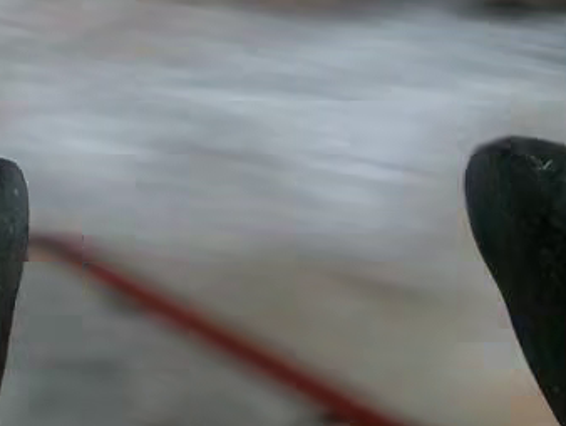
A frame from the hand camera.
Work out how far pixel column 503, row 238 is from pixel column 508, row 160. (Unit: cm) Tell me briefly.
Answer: The distance of pixel column 503, row 238 from pixel column 508, row 160 is about 1.0 cm.
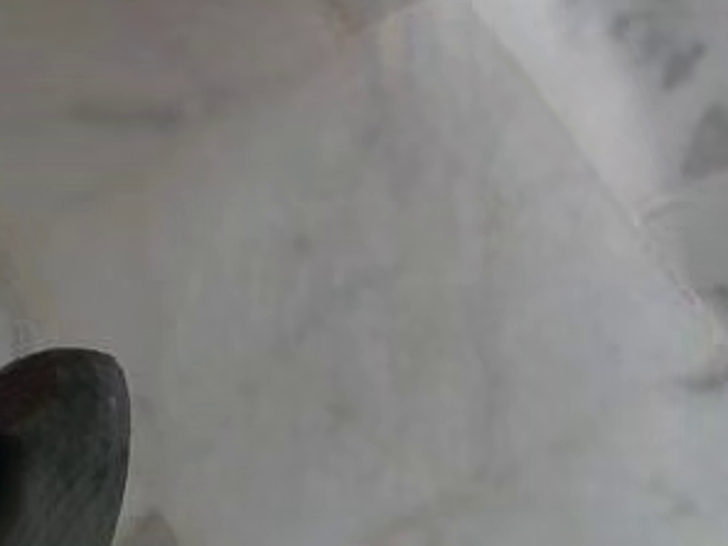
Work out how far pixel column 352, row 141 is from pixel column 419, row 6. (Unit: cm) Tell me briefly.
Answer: The distance of pixel column 352, row 141 from pixel column 419, row 6 is about 11.0 cm.
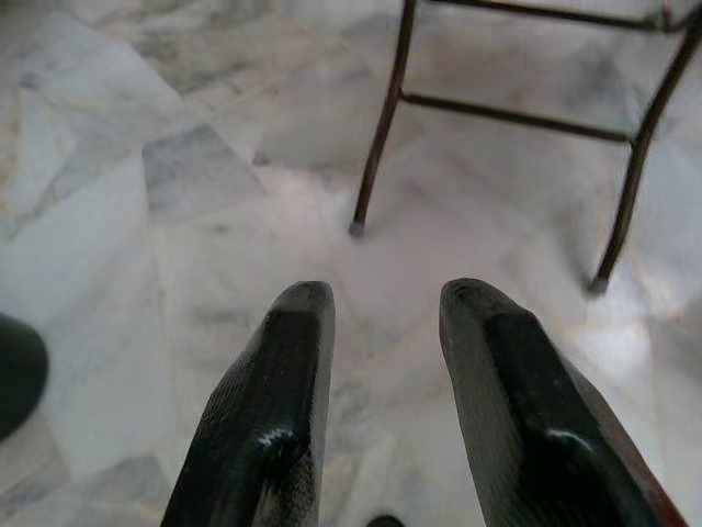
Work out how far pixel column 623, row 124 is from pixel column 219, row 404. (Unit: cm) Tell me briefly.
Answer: The distance of pixel column 623, row 124 from pixel column 219, row 404 is about 98.6 cm.
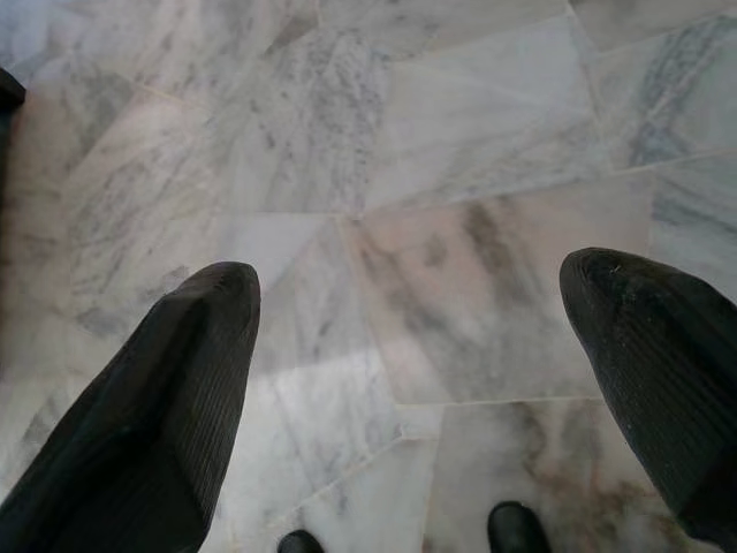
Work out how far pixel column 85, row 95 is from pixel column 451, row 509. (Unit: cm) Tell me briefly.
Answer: The distance of pixel column 85, row 95 from pixel column 451, row 509 is about 121.6 cm.
